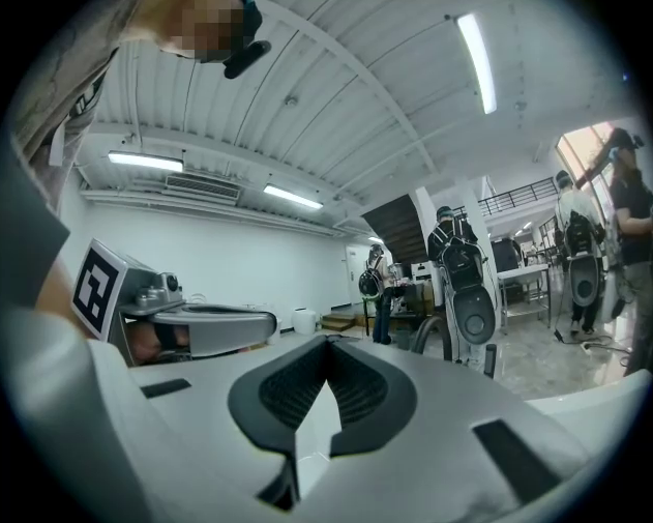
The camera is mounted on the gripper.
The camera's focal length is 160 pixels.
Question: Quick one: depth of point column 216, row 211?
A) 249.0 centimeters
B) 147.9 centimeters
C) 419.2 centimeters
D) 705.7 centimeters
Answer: A

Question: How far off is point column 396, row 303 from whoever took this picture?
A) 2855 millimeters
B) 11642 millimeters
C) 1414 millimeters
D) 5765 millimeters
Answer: A

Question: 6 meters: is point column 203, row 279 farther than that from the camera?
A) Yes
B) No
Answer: B

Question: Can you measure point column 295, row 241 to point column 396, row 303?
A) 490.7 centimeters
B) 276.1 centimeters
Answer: B

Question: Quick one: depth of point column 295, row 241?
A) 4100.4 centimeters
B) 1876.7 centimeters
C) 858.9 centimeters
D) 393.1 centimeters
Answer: D

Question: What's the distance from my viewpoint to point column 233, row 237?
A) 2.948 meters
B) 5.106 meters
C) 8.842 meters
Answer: A

